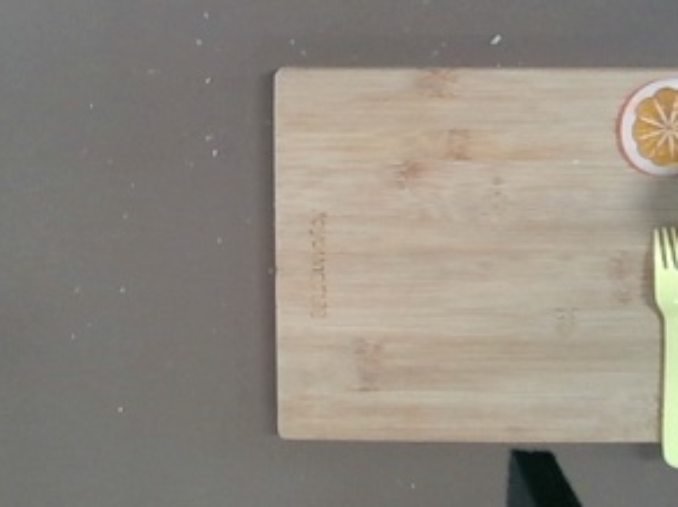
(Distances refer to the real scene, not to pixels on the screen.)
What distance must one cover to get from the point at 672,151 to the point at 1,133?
0.41 m

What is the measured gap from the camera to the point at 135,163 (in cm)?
55.3

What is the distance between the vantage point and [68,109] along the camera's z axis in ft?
1.78

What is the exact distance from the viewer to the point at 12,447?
24.05 inches

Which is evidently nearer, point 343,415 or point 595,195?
point 595,195

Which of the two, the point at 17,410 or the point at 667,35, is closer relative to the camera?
the point at 667,35

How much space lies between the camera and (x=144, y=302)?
580mm

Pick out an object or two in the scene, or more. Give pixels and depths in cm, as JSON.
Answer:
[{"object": "cutting board", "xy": [494, 258], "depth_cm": 55.6}]

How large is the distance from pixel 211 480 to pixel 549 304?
0.25 meters

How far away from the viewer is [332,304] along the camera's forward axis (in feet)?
1.85

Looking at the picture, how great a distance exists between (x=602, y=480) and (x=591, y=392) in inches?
2.76

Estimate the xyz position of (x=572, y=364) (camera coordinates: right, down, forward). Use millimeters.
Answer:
(146, 68, 577)

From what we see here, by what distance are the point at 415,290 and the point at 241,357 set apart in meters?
0.12

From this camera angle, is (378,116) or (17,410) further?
(17,410)

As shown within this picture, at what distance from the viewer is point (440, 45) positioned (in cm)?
53.1

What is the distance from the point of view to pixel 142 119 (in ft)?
1.79

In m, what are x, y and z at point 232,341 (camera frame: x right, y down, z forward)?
(-0.069, 0.055, 0.587)

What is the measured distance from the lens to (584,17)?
0.53 m
